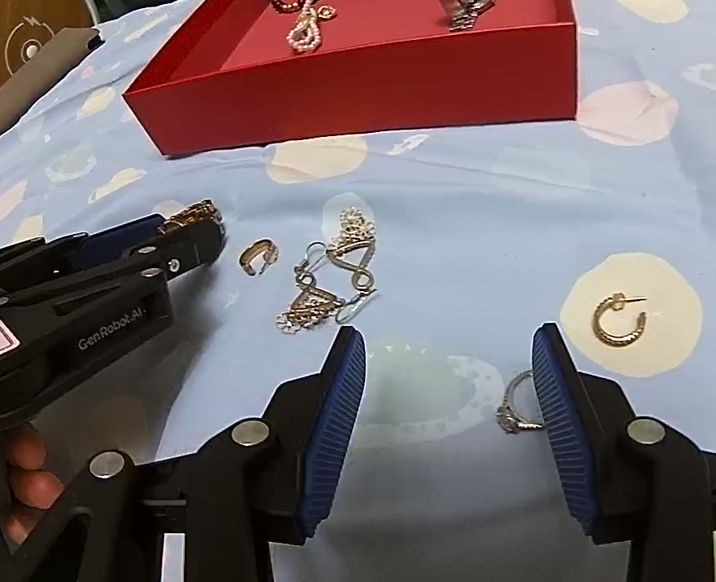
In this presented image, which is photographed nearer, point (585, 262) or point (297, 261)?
point (585, 262)

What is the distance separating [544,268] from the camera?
0.545 feet

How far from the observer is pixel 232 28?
332mm

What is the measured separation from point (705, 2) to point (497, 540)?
31.4cm

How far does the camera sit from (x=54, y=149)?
36.3cm

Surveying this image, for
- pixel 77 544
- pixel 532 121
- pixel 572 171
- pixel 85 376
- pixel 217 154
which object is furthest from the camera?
pixel 217 154

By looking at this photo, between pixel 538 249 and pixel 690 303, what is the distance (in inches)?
2.29

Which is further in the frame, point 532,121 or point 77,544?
point 532,121

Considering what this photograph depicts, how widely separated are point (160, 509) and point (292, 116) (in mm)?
201

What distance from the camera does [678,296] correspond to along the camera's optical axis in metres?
0.142

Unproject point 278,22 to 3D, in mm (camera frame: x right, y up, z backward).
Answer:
(-69, 203, -346)

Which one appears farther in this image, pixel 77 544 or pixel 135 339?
pixel 135 339

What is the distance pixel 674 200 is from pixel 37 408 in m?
0.223

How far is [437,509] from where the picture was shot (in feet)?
0.450

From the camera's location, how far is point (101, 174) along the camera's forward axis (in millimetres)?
307

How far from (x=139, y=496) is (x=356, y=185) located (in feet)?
0.547

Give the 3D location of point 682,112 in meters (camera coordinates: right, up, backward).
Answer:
(0.144, 0.076, -0.179)

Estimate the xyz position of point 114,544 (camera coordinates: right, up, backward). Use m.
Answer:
(-0.037, -0.038, -0.061)

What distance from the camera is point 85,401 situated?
20.4 centimetres

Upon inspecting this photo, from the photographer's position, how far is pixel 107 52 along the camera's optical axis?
0.453m

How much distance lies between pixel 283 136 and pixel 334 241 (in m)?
0.079

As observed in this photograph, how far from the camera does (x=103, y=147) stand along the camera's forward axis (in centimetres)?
32.8

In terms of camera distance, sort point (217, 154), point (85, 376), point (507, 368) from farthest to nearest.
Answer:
point (217, 154) > point (507, 368) > point (85, 376)
